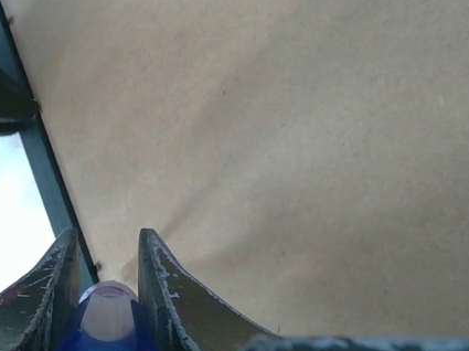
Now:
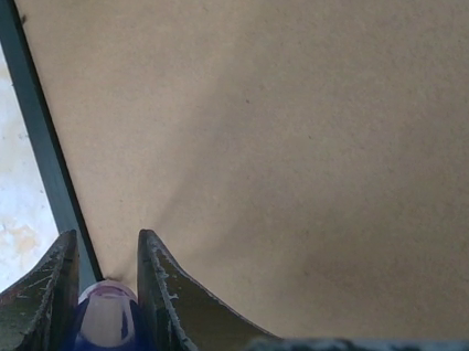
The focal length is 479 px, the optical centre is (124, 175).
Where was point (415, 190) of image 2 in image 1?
[318, 93]
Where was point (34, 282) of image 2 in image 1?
on the gripper
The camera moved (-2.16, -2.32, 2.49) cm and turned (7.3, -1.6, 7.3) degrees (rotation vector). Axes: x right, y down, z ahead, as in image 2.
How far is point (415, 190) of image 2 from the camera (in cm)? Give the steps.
Same point in image 1: (318, 93)
Lens distortion: small
Corrected for the turn = (318, 93) rotated by (-7.3, 1.6, -7.3) degrees = (322, 129)
Shift in x = 322 − 415 = -93 px
Pixels from centre = 322 − 124 = 198 px
Depth = (focal length × move right − pixels from centre × move ahead) / shift = (479 × (-2.16) − 198 × 2.49) / (-93) = (-1034.64 − 493.02) / (-93) = -1527.66 / (-93) = 16.4 cm
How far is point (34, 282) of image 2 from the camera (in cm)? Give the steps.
Same point in image 1: it moves with the camera, so can't triangulate
Depth ≈ 10.0 cm
